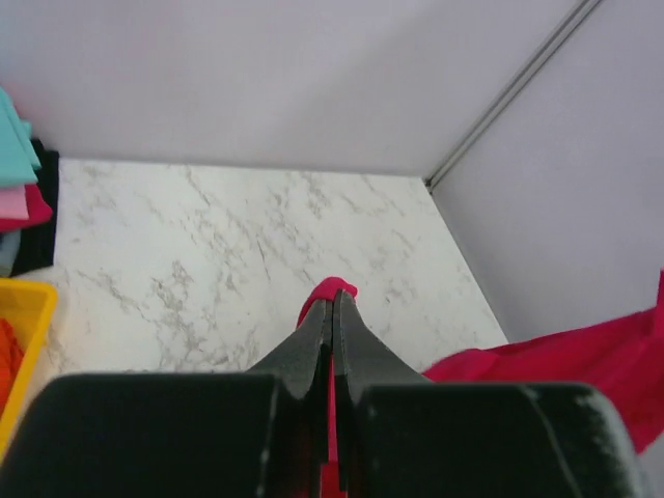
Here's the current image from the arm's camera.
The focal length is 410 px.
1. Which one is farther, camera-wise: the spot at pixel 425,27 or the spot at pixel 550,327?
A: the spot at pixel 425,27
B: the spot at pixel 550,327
B
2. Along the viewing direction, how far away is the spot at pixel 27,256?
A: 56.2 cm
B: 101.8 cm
A
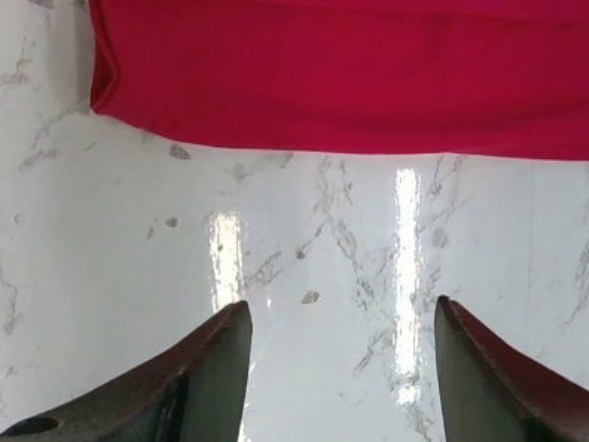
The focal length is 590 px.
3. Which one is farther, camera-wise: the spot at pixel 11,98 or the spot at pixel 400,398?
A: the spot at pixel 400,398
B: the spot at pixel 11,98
A
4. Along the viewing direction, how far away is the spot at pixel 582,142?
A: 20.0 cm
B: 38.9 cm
B
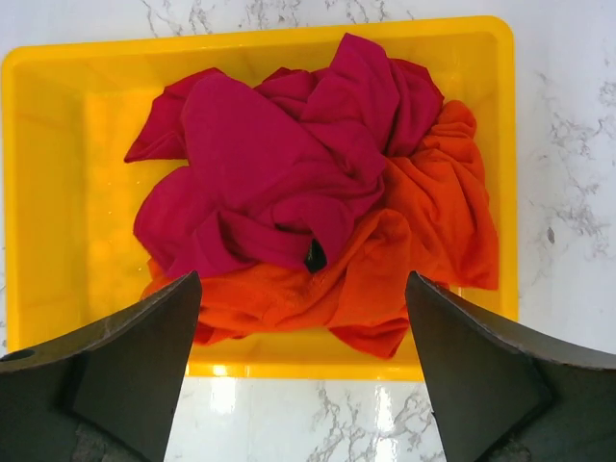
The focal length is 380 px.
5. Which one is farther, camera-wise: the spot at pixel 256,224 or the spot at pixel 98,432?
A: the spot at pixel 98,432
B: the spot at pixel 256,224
B
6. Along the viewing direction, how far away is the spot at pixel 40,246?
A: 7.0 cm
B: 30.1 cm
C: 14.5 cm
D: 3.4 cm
B
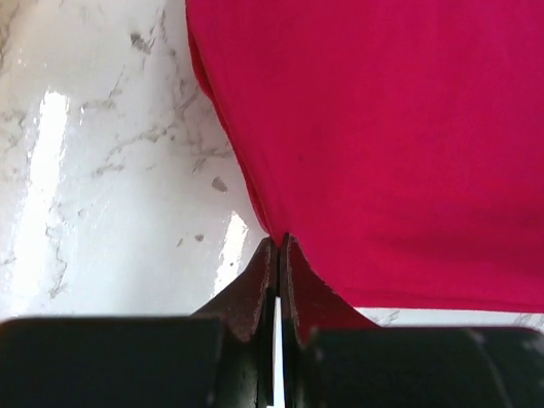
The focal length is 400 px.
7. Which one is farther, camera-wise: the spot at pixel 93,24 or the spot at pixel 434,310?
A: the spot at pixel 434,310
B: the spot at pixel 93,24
A
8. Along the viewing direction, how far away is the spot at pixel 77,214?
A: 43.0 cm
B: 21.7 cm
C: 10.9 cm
B
